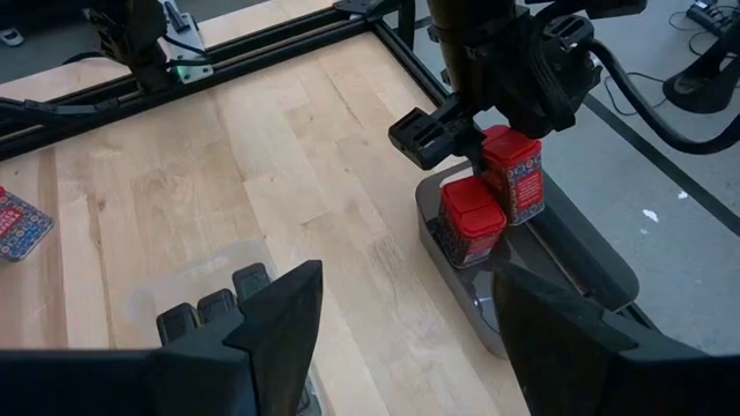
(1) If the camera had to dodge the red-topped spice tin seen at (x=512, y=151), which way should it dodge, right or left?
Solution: left
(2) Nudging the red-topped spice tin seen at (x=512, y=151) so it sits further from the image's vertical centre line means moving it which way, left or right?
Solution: right
